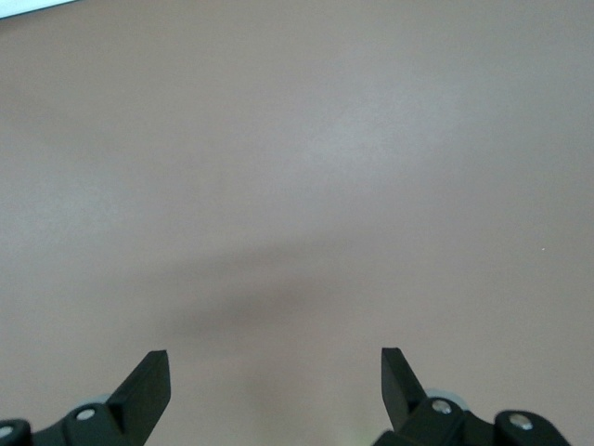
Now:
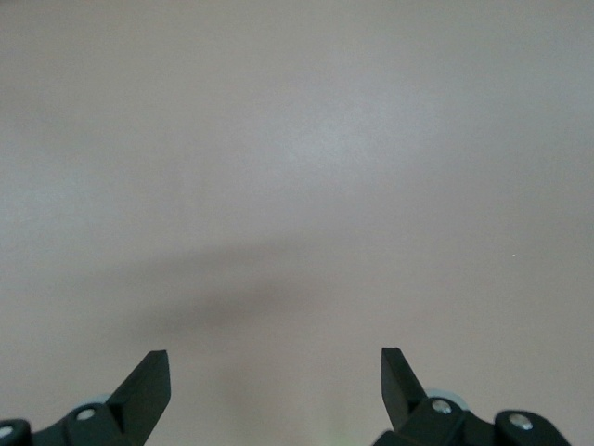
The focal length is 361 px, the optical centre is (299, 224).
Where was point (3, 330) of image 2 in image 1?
[39, 331]
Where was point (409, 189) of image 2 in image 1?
[429, 183]
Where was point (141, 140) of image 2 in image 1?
[160, 146]
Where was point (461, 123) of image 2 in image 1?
[482, 113]
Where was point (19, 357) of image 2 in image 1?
[55, 357]
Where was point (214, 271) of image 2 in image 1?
[234, 272]
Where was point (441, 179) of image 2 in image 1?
[462, 173]
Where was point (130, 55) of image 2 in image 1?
[147, 63]
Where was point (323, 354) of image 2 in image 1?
[345, 354]
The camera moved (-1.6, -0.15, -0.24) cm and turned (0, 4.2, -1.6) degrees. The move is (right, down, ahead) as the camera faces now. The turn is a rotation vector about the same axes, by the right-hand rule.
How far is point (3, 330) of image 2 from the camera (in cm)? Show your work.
In image 1: (39, 331)
Lens distortion: small
Without the rotation = (39, 331) rotated by (0, -4.2, 1.6) degrees = (-7, 329)
Parallax in x = -7 - 3 = -10 px
Pixels from centre = -7 - 299 = -306 px
Depth = (focal length × move right - pixels from centre × move ahead) / parallax = (361 × (-1.6) - (-306) × (-0.24)) / (-10) = (-577.6 - 73.44) / (-10) = -651.04 / (-10) = 65.1 cm
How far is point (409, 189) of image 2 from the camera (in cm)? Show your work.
In image 1: (429, 183)
Lens distortion: small
Without the rotation = (429, 183) rotated by (0, -4.2, 1.6) degrees = (401, 187)
Parallax in x = 401 - 409 = -8 px, too small to triangulate
Estimated depth ≈ 63.7 cm
